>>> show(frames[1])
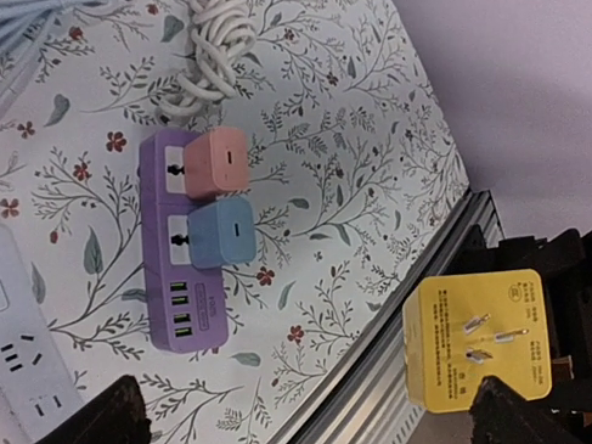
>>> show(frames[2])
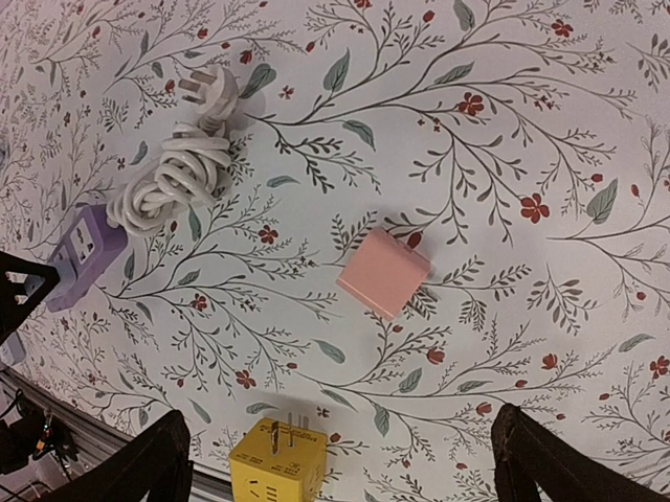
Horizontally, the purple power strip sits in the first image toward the left.
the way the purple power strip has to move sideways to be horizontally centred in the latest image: right.
